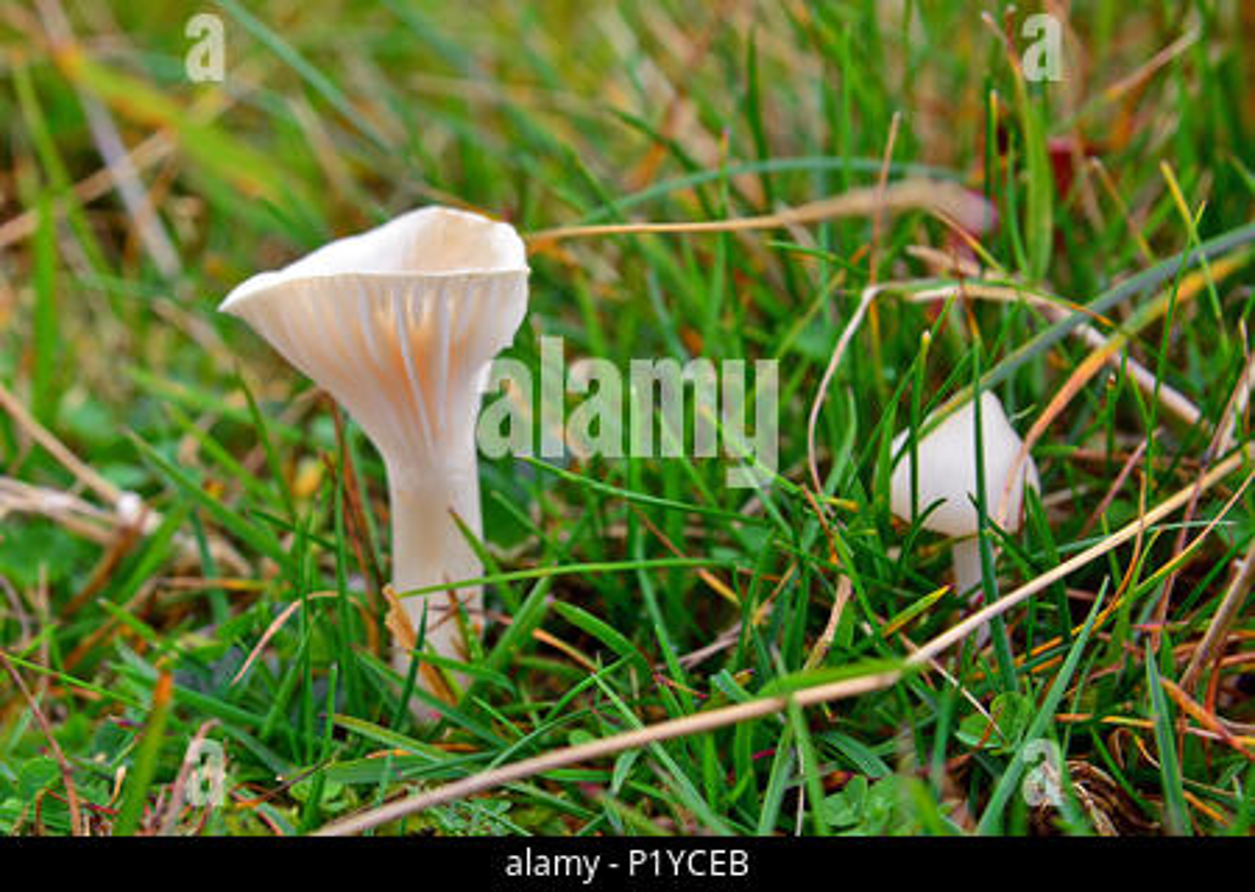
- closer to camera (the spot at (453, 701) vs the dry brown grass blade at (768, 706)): the dry brown grass blade at (768, 706)
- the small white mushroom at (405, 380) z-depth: 20.2 cm
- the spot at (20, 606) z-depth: 23.2 cm
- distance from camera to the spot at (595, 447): 23.6 cm
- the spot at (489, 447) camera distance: 24.9 cm
